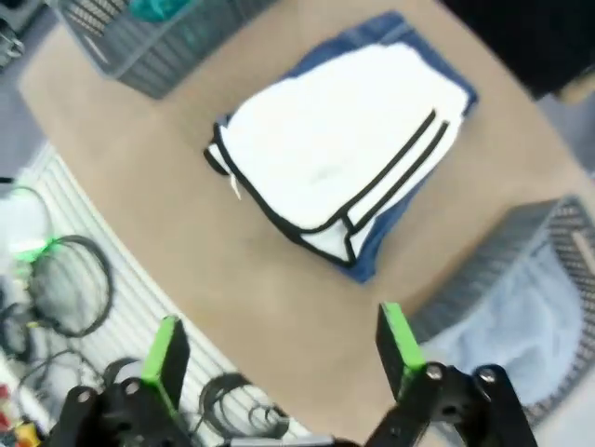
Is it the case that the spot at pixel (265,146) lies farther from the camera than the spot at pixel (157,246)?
No
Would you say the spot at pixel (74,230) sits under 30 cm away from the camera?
No
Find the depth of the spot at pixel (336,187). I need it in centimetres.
Approx. 38.0 cm
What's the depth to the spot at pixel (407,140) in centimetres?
Approx. 36.7 cm
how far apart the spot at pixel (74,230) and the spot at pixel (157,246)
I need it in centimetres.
Approx. 31.6 cm
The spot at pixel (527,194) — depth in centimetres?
Approx. 40.8 cm
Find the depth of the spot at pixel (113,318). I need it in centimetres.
Approx. 61.6 cm
